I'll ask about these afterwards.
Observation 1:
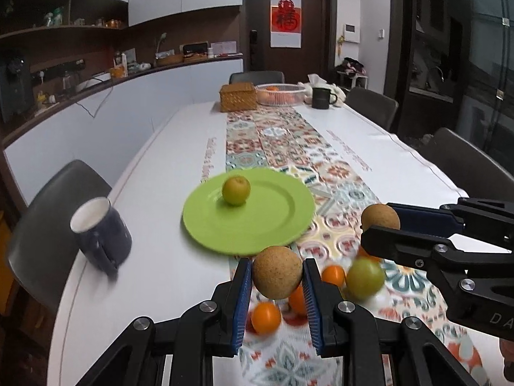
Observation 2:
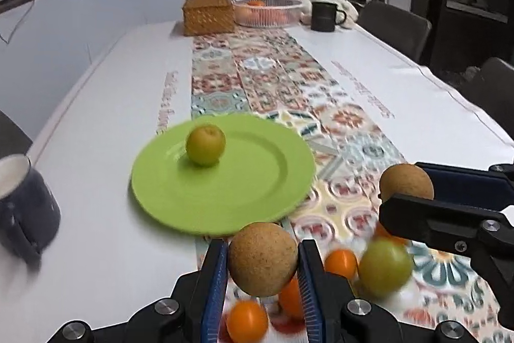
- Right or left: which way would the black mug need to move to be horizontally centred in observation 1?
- right
